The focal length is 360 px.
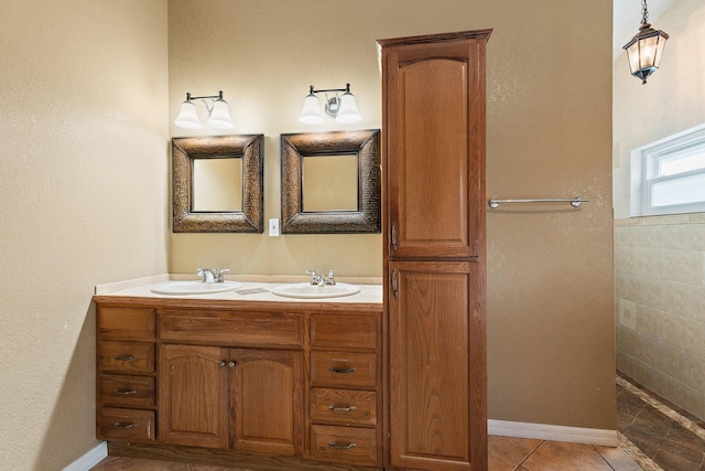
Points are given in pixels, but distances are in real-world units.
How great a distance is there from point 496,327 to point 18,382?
2282 millimetres

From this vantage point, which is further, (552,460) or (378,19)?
(378,19)

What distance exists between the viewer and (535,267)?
2.02 metres

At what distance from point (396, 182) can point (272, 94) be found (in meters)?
1.19

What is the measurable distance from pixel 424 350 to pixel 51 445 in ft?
5.63

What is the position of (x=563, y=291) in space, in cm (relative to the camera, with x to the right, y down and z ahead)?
(118, 32, 200)

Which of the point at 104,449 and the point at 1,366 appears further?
the point at 104,449

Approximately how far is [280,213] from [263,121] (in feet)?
1.96

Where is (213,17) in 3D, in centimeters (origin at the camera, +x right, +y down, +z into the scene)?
(-91, -142, 232)

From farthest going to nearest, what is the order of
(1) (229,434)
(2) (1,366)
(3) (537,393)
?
(3) (537,393)
(1) (229,434)
(2) (1,366)

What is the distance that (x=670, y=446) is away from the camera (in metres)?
1.91

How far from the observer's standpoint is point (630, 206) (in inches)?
112

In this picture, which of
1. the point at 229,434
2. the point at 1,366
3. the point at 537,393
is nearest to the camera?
the point at 1,366

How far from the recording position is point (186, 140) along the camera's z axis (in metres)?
2.33

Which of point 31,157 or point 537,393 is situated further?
point 537,393

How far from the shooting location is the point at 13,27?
1445 millimetres

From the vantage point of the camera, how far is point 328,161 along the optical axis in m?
2.21

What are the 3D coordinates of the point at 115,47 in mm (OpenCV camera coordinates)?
(-1288, -1016, 1928)

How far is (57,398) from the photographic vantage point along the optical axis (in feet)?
5.30

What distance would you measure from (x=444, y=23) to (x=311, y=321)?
186 centimetres

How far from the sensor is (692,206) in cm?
227

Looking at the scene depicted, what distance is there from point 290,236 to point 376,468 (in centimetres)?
133

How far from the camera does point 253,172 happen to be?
226 centimetres
